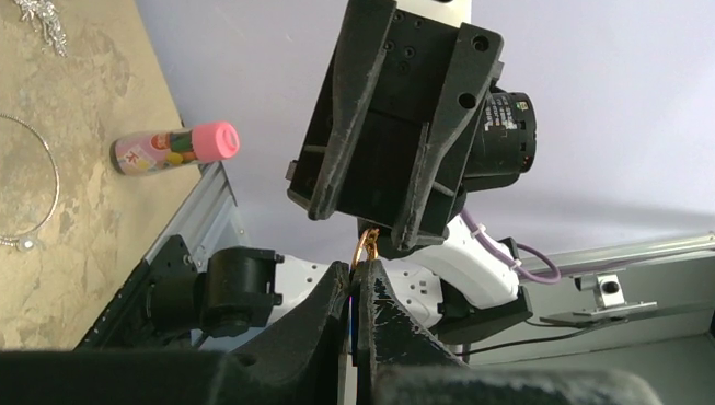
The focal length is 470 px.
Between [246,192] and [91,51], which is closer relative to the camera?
[91,51]

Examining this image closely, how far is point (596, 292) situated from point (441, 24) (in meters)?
0.763

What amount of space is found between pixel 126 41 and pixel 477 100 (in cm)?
52.8

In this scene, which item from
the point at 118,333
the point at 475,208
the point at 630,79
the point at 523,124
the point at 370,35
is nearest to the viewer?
the point at 370,35

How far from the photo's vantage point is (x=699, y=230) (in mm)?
783

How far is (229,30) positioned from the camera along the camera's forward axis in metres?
0.672

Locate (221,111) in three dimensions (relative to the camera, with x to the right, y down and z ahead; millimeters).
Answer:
(-209, -142, 738)

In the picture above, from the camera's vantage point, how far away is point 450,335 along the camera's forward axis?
528mm

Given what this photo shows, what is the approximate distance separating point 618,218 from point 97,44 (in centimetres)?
80.3

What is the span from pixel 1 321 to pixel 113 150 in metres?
0.214

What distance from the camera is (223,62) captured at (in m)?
0.697

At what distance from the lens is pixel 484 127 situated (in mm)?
290

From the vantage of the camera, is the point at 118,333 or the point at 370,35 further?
the point at 118,333

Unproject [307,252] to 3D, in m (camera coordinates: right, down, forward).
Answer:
(-0.090, 0.090, 0.869)

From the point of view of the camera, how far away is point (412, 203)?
0.155 meters

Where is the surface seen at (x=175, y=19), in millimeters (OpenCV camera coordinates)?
(-255, -259, 669)

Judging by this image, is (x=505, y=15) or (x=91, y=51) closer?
(x=91, y=51)

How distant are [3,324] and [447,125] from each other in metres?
0.378

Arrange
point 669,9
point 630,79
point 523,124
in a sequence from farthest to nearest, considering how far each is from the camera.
point 630,79
point 669,9
point 523,124

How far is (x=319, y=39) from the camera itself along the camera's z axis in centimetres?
67.0

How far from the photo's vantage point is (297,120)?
73.6 centimetres

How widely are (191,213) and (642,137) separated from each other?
68.7 centimetres

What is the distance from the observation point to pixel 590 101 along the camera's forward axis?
681 millimetres
